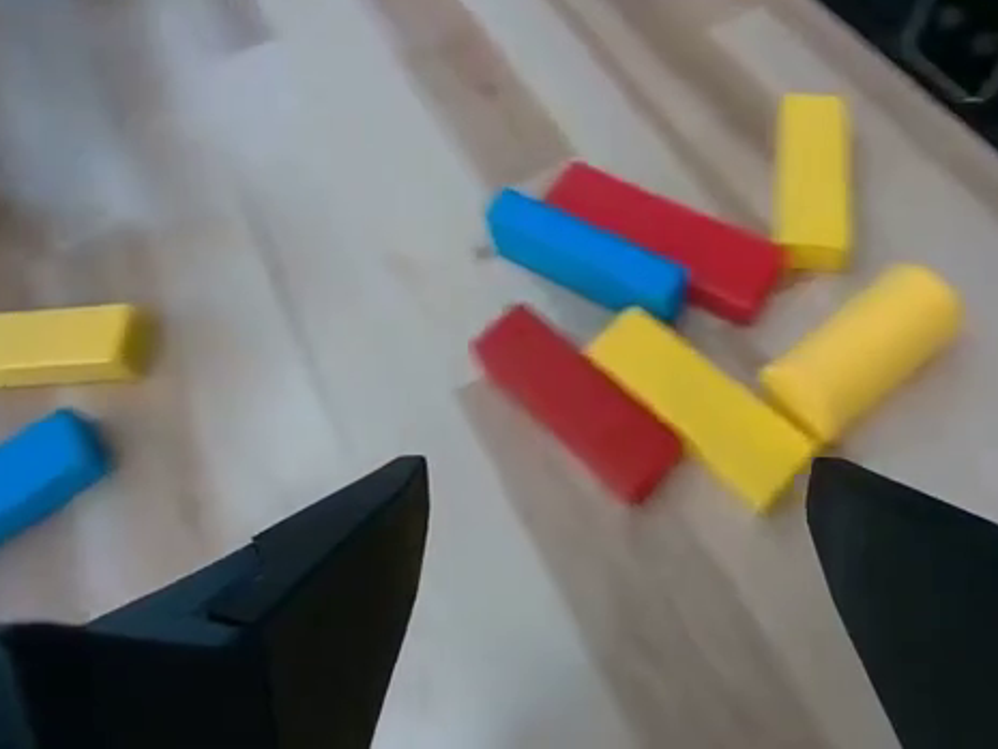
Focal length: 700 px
Q: If a banner gradually covered the image from the top down, which of the yellow bar at 700,406 or the blue block at 586,250 would be hidden first?
A: the blue block
Q: Would tapping the yellow cylinder at 859,353 from the right move it closer to the middle of the image?
A: yes
Q: Which direction, right or left as seen by the camera, moves the yellow cylinder at 859,353 horizontally farther from the blue block at 586,250?
A: right
